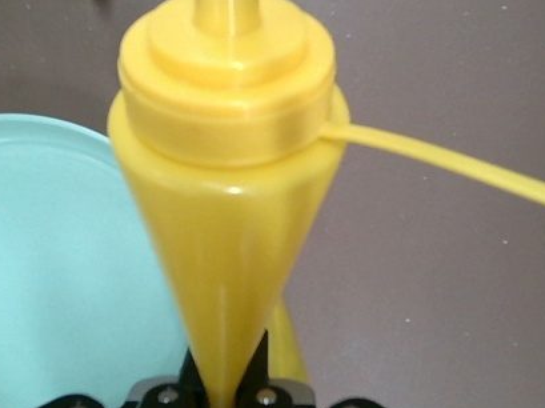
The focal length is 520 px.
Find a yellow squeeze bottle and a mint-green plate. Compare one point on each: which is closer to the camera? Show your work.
Yellow squeeze bottle: pixel (224, 106), depth: about 8.4 cm
Mint-green plate: pixel (1, 288), depth: about 27.7 cm
Depths: 8.4 < 27.7
Answer: yellow squeeze bottle
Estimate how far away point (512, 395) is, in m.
0.309
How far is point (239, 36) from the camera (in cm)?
9.0
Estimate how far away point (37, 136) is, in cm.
25.5
